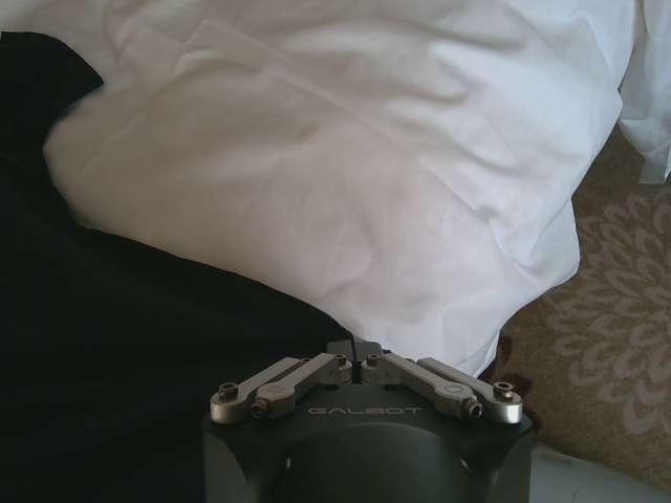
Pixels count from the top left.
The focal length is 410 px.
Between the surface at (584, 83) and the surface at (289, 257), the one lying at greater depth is the surface at (584, 83).
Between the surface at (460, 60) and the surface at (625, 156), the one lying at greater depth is the surface at (625, 156).
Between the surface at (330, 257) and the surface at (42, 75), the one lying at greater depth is the surface at (42, 75).
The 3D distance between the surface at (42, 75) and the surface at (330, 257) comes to 13 inches.
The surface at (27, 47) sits 15 inches from the camera.
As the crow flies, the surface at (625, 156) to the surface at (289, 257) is 37 inches.
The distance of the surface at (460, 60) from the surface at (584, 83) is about 5 inches.
